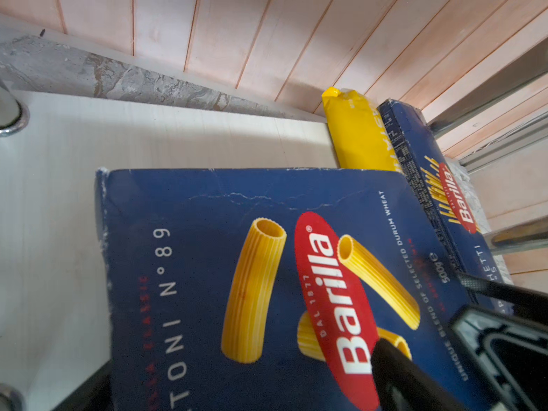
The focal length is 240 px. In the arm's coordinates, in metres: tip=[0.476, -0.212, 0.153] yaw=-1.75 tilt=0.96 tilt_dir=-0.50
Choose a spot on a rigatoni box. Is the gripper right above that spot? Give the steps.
Rigatoni box: at (255, 290)
Going straight down, the gripper lands at: (254, 352)
Offset right in the picture: about -0.003 m
Offset up in the picture: about 0.022 m
Picture right, in the arm's axes = (cos(yaw), sin(yaw)) = (cos(-1.75), sin(-1.75)) = (-0.178, -0.984)
Picture up, in the arm's axes = (-sin(yaw), cos(yaw)) = (0.984, -0.178)
Move = offset right * picture right + offset up * picture up = -0.003 * (-0.178, -0.984) + 0.022 * (0.984, -0.178) = (0.022, -0.001) m
Goal = tip + move = (0.476, -0.212) + (0.022, -0.001) = (0.498, -0.213) m
Distance to move = sqrt(0.022^2 + (-0.001)^2) = 0.022 m
Lined up (within 0.02 m)? 0.022 >= 0.02, so no
